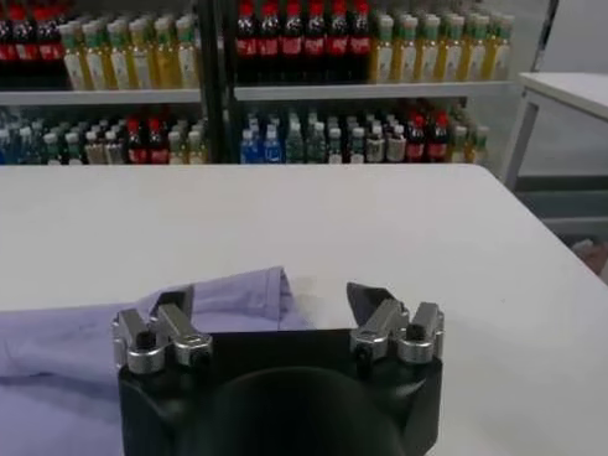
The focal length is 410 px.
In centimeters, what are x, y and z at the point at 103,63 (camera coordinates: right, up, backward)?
(-63.5, 51.8, -126.2)

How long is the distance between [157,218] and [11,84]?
3.923 feet

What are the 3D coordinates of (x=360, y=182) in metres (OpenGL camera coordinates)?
(0.076, 0.061, -0.559)

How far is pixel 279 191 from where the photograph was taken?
53.6 centimetres

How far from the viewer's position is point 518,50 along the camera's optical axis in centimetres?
130.6

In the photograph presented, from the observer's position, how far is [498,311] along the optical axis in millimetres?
357

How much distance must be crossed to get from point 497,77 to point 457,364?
1304 mm

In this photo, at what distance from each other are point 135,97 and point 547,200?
2082 mm

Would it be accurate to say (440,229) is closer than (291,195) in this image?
Yes

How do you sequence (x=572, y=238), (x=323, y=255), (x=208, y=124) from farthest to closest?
(x=572, y=238) > (x=208, y=124) > (x=323, y=255)

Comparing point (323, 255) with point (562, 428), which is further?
point (323, 255)

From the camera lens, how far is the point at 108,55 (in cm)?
126.1

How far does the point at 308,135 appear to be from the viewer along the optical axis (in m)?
1.432

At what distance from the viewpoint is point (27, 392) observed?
274 mm

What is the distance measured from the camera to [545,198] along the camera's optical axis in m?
2.239

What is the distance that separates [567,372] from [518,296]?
8.2 centimetres

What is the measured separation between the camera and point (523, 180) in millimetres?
2240

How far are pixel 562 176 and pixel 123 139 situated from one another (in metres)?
2.180

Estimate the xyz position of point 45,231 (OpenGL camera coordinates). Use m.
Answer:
(-0.295, -0.004, -0.449)

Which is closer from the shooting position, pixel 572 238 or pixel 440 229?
pixel 440 229

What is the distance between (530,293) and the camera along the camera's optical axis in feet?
1.242

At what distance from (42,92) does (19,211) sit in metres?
0.994

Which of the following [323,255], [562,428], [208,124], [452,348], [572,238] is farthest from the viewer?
[572,238]
